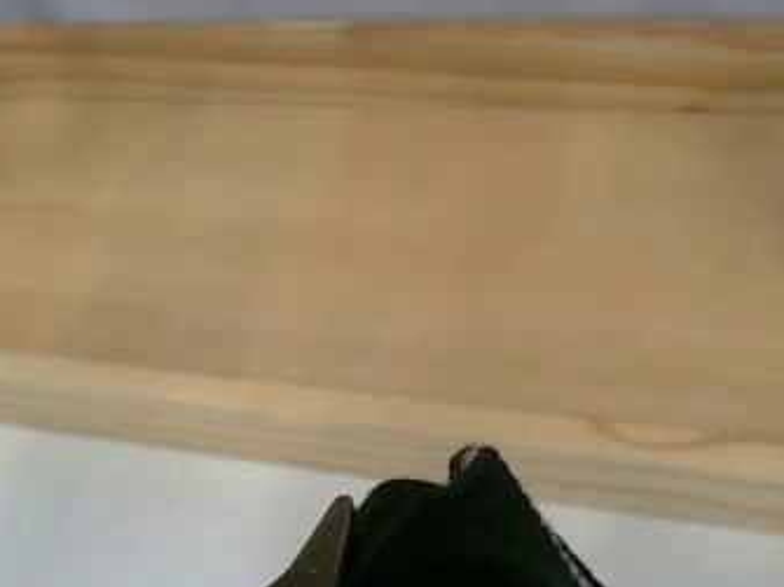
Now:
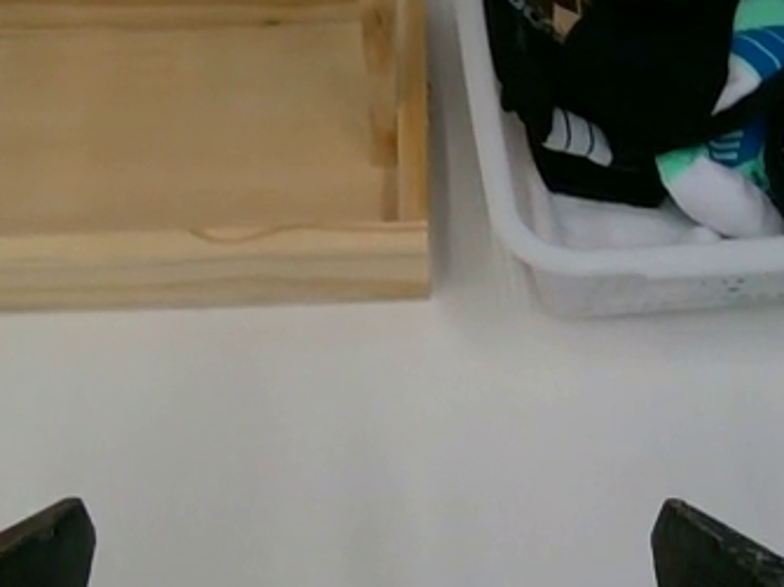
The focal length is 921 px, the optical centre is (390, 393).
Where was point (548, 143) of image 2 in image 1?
out of view
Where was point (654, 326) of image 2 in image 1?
out of view
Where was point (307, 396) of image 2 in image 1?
out of view
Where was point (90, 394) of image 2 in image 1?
out of view
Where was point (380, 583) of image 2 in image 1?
out of view
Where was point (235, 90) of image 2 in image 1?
[641, 199]
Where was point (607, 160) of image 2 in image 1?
out of view
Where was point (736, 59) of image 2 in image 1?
out of view
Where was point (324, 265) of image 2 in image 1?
[781, 495]
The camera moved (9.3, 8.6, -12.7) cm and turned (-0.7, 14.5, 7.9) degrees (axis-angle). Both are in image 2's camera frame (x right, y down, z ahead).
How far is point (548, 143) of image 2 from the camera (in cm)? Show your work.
In image 1: out of view, so can't triangulate
Depth by eye ≈ 47.9 cm
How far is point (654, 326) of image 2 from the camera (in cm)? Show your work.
In image 1: out of view, so can't triangulate
Depth by eye ≈ 49.8 cm
